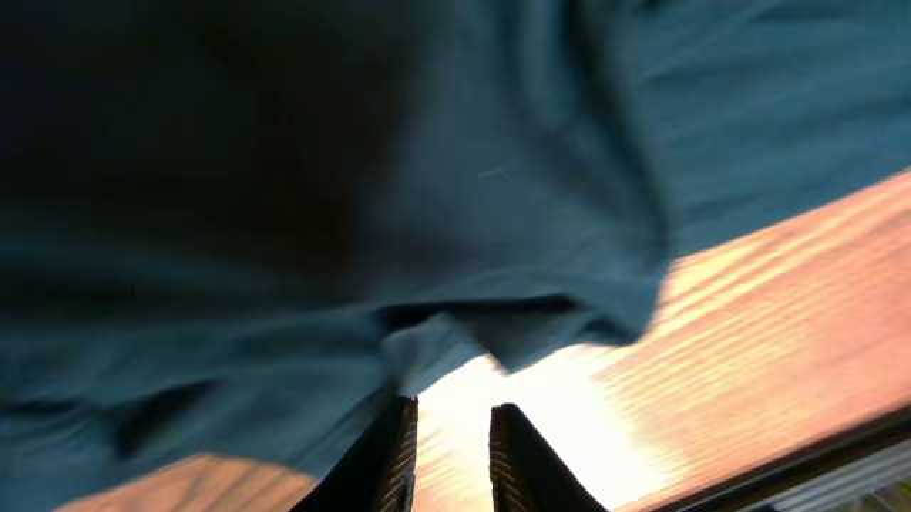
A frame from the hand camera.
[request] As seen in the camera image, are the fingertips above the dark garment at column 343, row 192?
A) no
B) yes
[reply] A
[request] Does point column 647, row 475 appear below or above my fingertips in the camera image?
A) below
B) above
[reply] A
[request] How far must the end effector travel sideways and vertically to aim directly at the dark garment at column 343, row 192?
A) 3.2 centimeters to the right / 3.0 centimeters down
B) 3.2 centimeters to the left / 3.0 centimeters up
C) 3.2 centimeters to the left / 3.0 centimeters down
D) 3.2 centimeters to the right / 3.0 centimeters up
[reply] B
